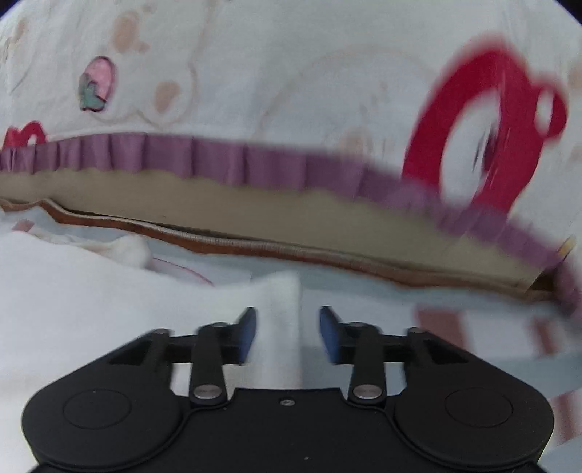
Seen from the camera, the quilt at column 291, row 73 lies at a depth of 19.7 cm.
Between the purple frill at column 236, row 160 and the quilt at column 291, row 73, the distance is 10.1 cm.
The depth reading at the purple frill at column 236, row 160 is 25.4 cm.
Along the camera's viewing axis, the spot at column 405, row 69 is 17.6 cm out.
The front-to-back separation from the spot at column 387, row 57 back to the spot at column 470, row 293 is 14.1 cm.
